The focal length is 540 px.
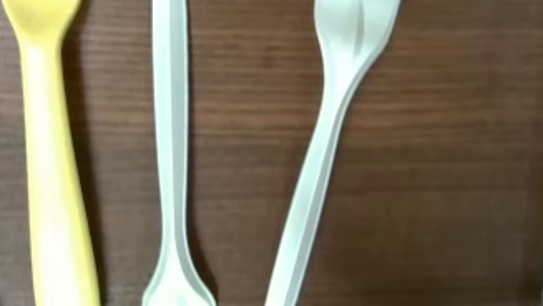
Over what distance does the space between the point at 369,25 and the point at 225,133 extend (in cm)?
5.9

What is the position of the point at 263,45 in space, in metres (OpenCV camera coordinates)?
(-0.003, -0.035, 0.176)

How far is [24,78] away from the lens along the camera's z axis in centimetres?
16.8

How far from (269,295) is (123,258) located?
5.4 centimetres

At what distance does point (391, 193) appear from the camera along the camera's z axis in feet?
0.623

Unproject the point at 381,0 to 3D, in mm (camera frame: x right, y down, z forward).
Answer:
(35, -48, 172)

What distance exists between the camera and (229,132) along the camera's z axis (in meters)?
0.182

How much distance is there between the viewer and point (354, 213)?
0.191 meters

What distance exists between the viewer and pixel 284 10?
17.4cm

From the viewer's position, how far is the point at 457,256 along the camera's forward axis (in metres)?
0.197

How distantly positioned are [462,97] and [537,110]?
0.088ft

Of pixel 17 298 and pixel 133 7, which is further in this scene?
pixel 17 298

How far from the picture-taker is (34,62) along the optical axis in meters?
0.165

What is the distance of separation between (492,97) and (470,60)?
0.049ft

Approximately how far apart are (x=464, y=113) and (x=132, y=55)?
113 mm

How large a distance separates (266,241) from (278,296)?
2.2cm

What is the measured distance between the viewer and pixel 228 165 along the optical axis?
7.27 inches

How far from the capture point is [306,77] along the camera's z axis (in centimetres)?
17.9

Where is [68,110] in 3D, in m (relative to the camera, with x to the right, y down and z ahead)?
(-0.068, -0.014, 0.178)
